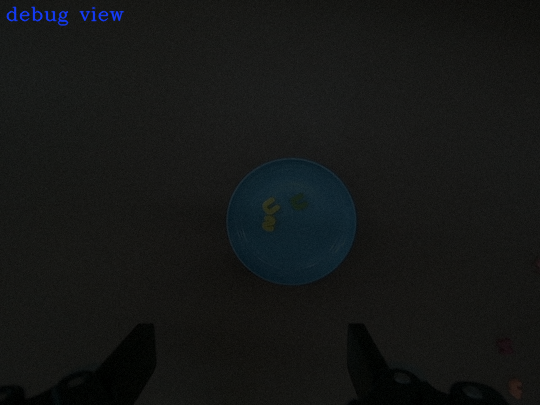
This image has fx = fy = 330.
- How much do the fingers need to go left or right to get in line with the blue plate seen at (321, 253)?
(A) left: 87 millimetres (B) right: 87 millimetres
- B
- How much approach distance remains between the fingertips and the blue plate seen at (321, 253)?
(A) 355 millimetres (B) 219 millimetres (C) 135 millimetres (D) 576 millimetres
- A
